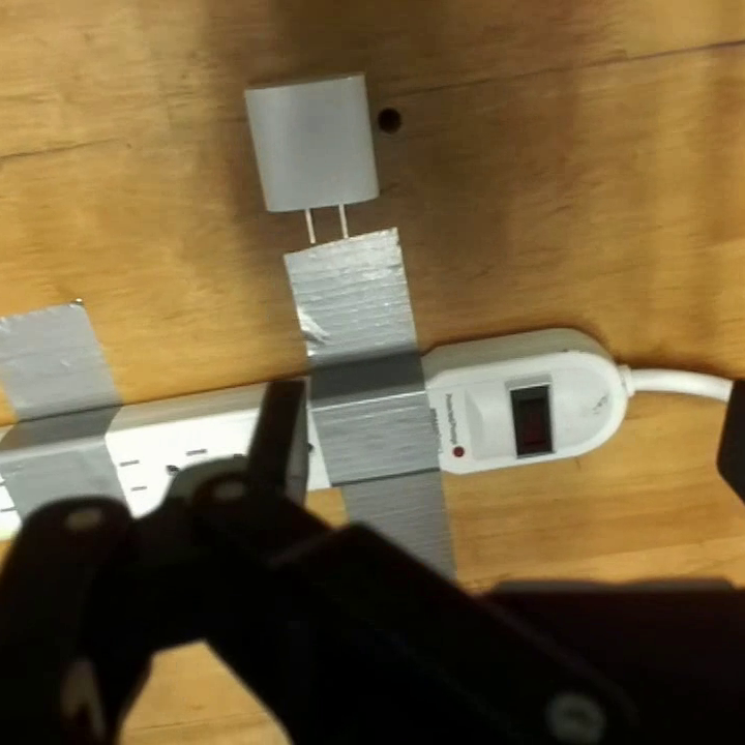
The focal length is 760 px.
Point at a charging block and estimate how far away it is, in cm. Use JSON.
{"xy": [314, 144], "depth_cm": 25.6}
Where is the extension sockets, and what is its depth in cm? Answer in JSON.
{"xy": [183, 435], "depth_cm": 30.7}
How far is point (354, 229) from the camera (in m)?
0.299
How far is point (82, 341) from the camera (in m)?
0.317
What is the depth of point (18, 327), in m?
0.313
